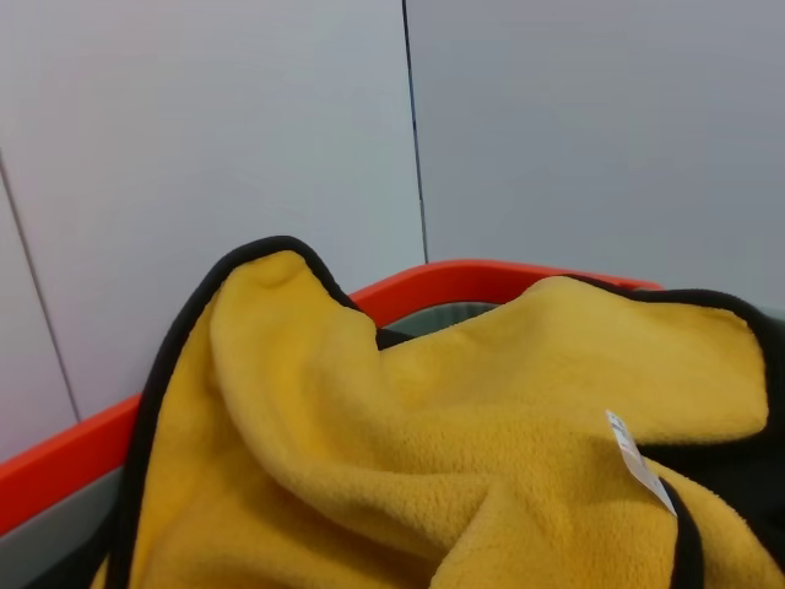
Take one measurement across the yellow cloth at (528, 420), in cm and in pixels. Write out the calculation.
Physical size ≈ 23.8 cm
Edge pixels: (158, 420), (764, 420)
Size in pixels = 764 − 158 = 606 px
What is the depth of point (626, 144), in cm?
57.2
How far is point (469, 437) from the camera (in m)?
0.249
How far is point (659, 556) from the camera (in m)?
0.210
